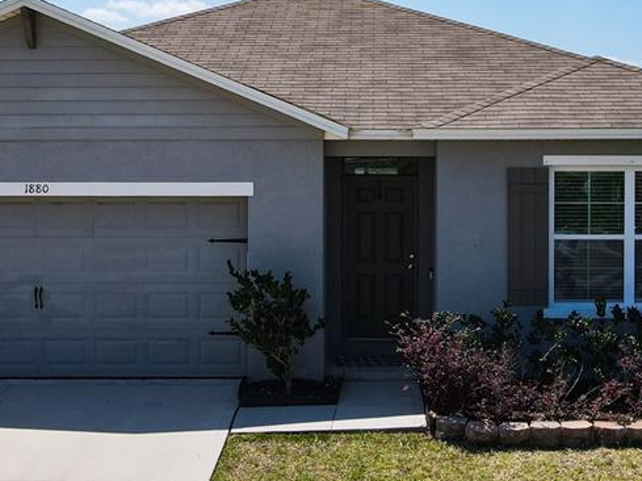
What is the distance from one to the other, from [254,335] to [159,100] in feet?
8.80

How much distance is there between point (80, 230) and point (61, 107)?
1.38 metres

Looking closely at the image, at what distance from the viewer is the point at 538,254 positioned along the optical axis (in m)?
9.50

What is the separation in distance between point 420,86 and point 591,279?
10.1 feet

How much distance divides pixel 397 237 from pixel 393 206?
0.37 m

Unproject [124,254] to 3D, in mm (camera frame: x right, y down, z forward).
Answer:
(-2172, 144, 9571)

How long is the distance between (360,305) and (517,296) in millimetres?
2025

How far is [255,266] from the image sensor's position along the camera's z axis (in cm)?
937

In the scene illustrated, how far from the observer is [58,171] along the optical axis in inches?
365

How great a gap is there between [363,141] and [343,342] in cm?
258

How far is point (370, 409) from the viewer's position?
8.70 meters

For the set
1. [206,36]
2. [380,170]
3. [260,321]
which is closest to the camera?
[260,321]

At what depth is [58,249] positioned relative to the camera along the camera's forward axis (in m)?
9.57

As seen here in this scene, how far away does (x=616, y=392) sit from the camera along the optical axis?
806cm

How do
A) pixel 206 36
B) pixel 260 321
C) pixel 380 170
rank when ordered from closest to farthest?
pixel 260 321 → pixel 380 170 → pixel 206 36

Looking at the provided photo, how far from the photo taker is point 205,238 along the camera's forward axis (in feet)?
31.4

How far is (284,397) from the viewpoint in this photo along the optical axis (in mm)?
8951

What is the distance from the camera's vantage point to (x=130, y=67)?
30.0 feet

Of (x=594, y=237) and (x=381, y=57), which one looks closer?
(x=594, y=237)

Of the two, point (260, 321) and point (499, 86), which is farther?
point (499, 86)

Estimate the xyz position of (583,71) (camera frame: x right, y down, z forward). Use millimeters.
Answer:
(3217, -2077, 10647)

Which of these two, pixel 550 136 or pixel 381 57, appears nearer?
pixel 550 136

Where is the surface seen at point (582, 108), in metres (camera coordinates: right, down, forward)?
(2.86, -1.46, 9.58)
